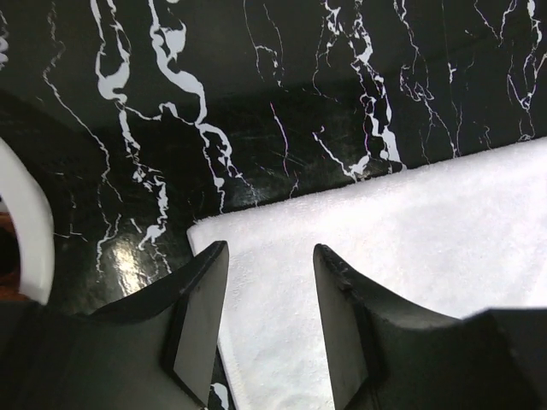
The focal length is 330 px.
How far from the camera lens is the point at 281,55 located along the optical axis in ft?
0.776

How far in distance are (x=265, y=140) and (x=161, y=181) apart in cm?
7.8

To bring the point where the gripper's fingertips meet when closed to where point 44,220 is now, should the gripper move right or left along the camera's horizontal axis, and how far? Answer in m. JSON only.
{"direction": "left", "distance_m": 0.091}

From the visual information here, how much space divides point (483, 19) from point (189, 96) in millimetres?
255

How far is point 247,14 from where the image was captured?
226 millimetres

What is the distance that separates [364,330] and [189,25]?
221mm

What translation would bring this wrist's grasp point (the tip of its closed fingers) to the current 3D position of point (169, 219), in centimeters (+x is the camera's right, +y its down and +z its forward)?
(-7.1, -1.1, 8.2)

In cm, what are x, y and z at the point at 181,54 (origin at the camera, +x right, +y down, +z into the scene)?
(-6.2, -10.2, 21.9)

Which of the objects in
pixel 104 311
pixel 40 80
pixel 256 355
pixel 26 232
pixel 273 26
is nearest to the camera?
pixel 104 311

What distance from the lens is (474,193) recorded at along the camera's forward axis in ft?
0.987

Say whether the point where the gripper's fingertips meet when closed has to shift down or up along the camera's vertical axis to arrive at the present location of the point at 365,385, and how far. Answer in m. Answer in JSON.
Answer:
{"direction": "down", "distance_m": 0.017}

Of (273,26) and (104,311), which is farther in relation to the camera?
(273,26)

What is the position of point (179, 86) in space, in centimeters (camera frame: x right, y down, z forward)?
(-6.4, -8.1, 22.1)

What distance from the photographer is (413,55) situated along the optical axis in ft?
0.870

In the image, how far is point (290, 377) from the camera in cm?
27.4

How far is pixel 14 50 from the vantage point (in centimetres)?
19.4

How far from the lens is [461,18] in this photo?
0.896 feet

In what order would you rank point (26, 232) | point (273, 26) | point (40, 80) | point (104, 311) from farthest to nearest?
point (273, 26) > point (40, 80) > point (26, 232) > point (104, 311)

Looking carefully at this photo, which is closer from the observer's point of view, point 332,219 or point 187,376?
point 187,376

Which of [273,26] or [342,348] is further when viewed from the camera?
[273,26]

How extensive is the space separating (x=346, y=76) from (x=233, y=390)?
259 millimetres

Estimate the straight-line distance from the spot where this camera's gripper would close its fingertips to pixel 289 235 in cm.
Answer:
10.8

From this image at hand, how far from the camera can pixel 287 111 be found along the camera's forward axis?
243mm

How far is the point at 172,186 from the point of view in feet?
0.749

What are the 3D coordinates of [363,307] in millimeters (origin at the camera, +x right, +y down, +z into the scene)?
(21, 23, 77)

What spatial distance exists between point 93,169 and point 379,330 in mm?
210

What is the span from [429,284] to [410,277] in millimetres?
23
